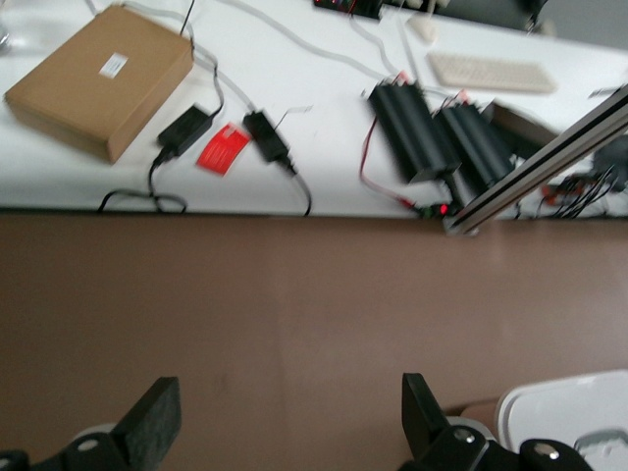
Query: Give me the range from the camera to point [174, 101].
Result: About 73 cm from the camera.
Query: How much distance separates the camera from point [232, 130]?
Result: Looks like 72 cm.
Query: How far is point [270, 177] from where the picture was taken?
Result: It's 72 cm away.
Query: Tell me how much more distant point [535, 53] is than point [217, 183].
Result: It's 46 cm farther away.
